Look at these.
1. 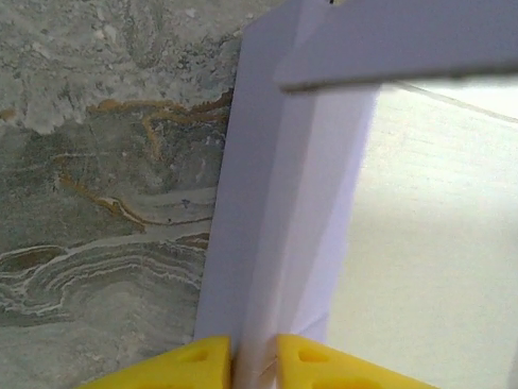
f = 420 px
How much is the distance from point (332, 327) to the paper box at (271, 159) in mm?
86 millimeters.
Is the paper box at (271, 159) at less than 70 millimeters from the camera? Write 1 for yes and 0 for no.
0
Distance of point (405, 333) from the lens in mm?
171 millimeters.
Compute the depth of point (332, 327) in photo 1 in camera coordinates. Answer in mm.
153 millimeters.
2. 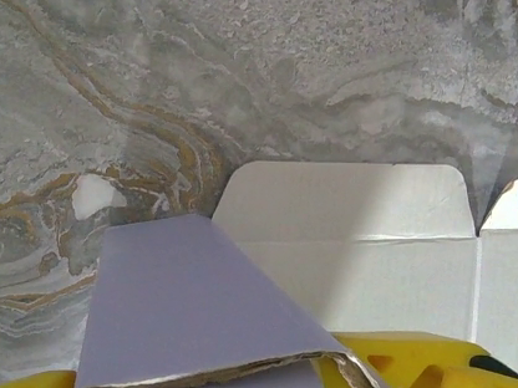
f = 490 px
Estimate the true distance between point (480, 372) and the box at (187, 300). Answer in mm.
59 millimeters.
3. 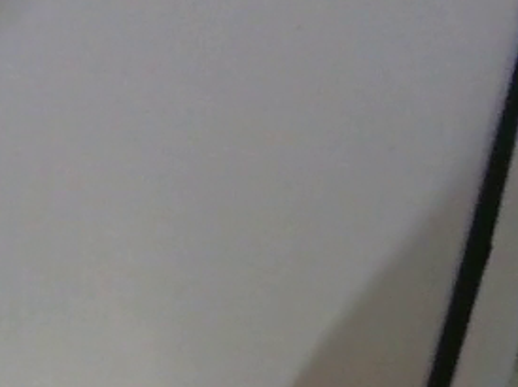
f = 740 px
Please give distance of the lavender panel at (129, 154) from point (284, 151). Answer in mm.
25 millimeters.
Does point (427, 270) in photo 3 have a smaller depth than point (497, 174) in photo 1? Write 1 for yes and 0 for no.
1
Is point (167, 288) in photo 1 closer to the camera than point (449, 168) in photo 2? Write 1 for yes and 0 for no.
1
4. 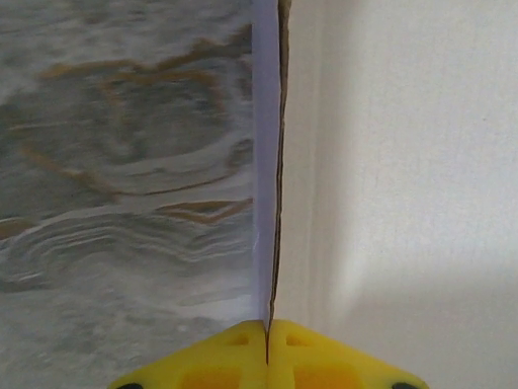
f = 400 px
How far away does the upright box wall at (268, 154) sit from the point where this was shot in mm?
111 millimeters.
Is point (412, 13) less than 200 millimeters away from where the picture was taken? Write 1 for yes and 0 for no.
1
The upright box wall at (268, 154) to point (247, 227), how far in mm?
22 millimeters.
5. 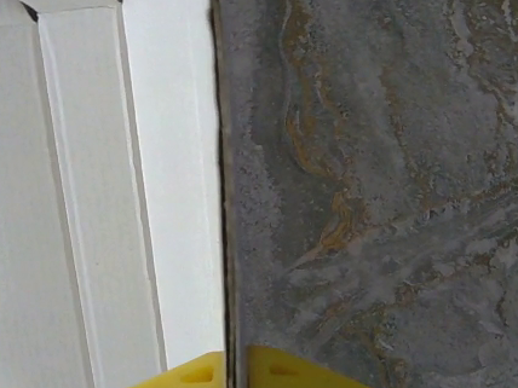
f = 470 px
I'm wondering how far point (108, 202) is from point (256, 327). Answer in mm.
96 millimeters.
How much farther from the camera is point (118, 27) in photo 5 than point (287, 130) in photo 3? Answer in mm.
91 millimeters.
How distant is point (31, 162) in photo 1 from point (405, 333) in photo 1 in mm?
150 millimeters.
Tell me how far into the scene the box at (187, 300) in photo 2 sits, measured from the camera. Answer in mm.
106 millimeters.
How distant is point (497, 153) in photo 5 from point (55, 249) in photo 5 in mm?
223 millimeters.
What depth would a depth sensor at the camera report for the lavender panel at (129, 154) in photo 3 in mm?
117 millimeters.
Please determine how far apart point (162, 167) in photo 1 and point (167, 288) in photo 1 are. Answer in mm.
36 millimeters.
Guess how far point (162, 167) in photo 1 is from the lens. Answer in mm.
115 millimeters.
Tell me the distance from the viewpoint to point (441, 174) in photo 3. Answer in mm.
108 millimeters.
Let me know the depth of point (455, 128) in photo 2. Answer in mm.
240 millimeters.
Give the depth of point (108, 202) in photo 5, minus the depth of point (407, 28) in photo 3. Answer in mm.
104 millimeters.
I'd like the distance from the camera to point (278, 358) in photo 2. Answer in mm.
77 millimeters.
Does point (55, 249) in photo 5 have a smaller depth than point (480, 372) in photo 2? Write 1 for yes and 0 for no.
0
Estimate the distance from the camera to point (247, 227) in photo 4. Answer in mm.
116 millimeters.
